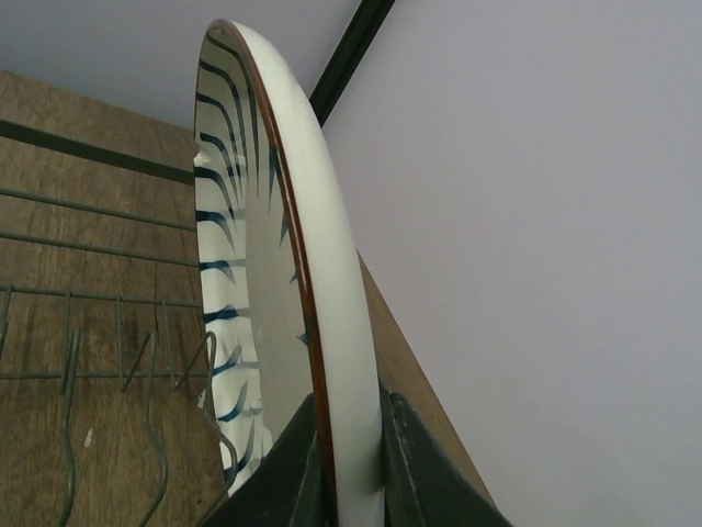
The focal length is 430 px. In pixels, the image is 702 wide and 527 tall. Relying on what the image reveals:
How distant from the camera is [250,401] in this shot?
213 mm

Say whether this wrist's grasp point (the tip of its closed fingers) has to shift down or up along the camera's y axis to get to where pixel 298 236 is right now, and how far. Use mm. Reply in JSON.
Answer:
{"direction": "up", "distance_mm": 39}

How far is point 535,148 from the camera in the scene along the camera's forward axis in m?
0.39

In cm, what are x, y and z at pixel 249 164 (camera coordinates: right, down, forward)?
(-4.1, -4.1, 17.7)

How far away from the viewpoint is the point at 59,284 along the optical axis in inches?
11.57

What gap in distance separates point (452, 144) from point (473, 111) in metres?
0.04

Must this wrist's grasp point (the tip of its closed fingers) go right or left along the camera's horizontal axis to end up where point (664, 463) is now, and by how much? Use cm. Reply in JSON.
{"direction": "right", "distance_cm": 21.1}

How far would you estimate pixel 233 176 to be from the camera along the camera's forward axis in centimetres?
20.2

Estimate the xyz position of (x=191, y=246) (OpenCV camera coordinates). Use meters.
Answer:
(-0.145, -0.016, 0.394)

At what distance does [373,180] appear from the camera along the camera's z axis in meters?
0.56

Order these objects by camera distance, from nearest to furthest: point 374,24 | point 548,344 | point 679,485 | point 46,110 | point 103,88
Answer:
1. point 679,485
2. point 548,344
3. point 46,110
4. point 103,88
5. point 374,24

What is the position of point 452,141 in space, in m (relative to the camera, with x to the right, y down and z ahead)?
(0.112, -0.133, 0.463)

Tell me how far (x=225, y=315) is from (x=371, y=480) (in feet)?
0.60

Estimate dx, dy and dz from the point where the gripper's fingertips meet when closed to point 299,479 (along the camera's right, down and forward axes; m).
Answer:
(-0.008, -0.005, -0.037)

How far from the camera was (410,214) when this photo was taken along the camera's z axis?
0.50 m

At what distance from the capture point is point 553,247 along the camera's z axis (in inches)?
14.26

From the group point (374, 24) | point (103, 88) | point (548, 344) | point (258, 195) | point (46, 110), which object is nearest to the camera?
point (258, 195)

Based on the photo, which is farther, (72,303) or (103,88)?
(103,88)

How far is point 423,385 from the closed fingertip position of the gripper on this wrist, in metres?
0.36

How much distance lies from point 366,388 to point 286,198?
0.04 metres

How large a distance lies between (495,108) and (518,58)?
0.159 ft

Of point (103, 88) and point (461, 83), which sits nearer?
point (461, 83)

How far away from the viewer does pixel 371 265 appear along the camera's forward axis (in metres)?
0.55

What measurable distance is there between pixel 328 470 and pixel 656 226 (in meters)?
0.33

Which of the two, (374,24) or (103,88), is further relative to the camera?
(374,24)

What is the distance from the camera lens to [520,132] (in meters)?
0.40

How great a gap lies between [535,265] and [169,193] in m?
0.36
